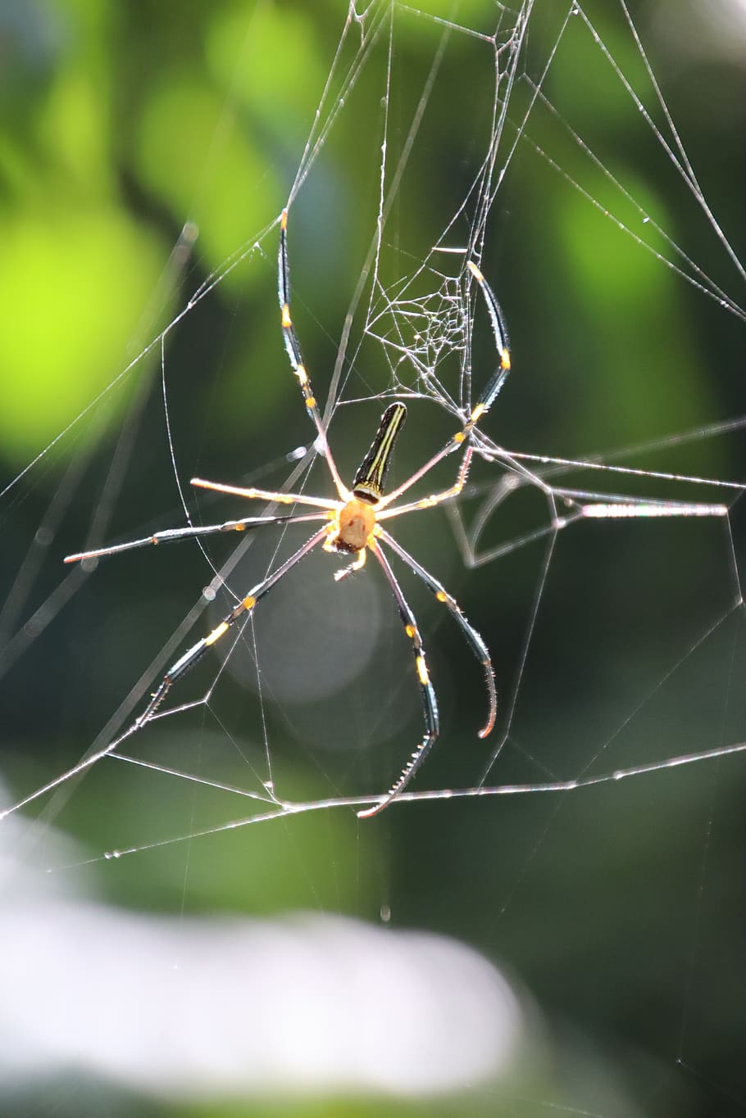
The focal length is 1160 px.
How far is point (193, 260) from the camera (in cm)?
23.6
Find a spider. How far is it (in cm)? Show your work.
Location: (352, 527)
Edges: (360, 817), (467, 263)
Apparent size = √((467 - 360)² + (817 - 263)²) = 564 px
True size ≈ 12.0 cm
Depth = focal length × true size / apparent size = 1160 × 12.0 / 564 = 24.7 cm
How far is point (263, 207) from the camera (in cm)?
23.6
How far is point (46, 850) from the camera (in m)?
0.224
